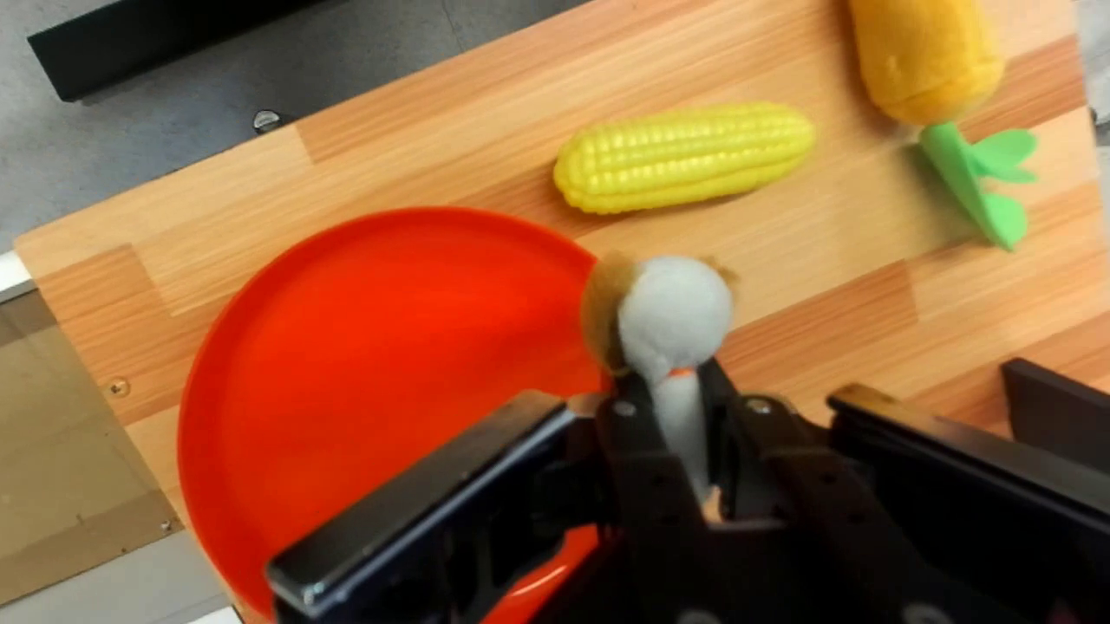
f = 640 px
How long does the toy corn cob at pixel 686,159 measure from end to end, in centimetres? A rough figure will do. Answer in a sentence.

At its longest, the toy corn cob at pixel 686,159 measures roughly 10 cm.

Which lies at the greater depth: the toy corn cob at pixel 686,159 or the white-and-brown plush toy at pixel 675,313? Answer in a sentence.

Comparing how far the toy corn cob at pixel 686,159 and the white-and-brown plush toy at pixel 675,313 are from the camera, the farther is the toy corn cob.

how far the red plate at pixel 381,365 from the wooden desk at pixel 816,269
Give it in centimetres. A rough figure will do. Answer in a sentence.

The 3D distance between the red plate at pixel 381,365 and the wooden desk at pixel 816,269 comes to 18 cm.

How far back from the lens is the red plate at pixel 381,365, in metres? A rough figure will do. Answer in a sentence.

From the lens, the red plate at pixel 381,365 is about 0.25 m away.

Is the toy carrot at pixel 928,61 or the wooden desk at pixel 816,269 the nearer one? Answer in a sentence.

Of the toy carrot at pixel 928,61 and the wooden desk at pixel 816,269, the shallower in depth is the toy carrot.

